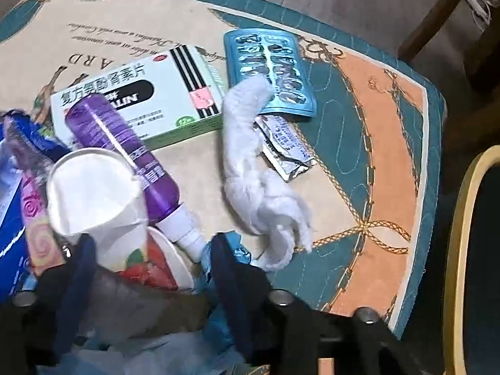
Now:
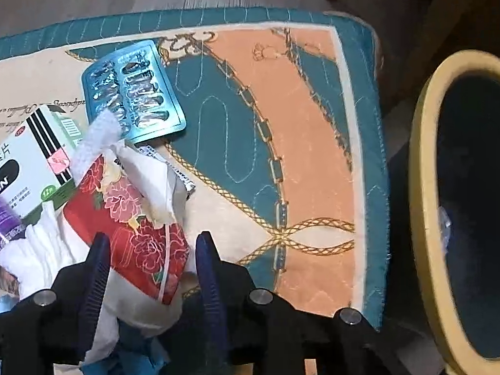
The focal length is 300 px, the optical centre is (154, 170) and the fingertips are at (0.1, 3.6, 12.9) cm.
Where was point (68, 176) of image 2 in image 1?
[210, 113]
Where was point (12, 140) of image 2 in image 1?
[149, 64]
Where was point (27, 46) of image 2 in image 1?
out of view
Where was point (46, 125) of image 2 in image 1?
[192, 63]
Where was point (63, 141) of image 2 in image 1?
[209, 82]
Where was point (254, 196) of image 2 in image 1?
[352, 188]
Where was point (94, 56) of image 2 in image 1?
[236, 24]
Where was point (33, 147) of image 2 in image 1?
[175, 77]
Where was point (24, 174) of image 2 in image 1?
[159, 97]
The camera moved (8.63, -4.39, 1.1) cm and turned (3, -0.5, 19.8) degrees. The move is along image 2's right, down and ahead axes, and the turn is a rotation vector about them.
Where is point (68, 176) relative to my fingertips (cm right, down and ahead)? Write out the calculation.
In image 1: (210, 113)
Lens distortion: small
Corrected for the turn = (210, 113) rotated by (-3, 0.5, -19.8) degrees = (192, 113)
Parallax in x = 192 - 68 = 124 px
Pixels from centre = 192 - 154 = 38 px
Depth = (focal length × move right - pixels from centre × move ahead) / parallax = (300 × 8.63 - 38 × 1.1) / 124 = (2589 - 41.8) / 124 = 2547.2 / 124 = 20.5 cm
Right of the camera = (x - centre x) × depth / focal length = (68 - 154) × 20.5 / 300 = -5.9 cm
Down from the camera = (y - centre y) × depth / focal length = (176 - 170) × 20.5 / 300 = 0.4 cm
Offset = (right, down, depth) - fingertips = (-5.9, 0.4, 20.5) - (0.1, 3.6, 12.9) = (-6.0, -3.2, 7.6) cm
If I closed now, would that point be between the fingertips? no
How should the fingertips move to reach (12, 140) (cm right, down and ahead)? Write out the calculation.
In image 1: (149, 64)
Lens distortion: too large to triangulate
Depth by eye ≈ 22.2 cm
Right of the camera ≈ -11.4 cm
Down from the camera ≈ -2.4 cm
Offset = (right, down, depth) - fingertips = (-11.4, -2.4, 22.2) - (0.1, 3.6, 12.9) = (-11.5, -6.0, 9.3) cm
If I closed now, would that point be between the fingertips? no
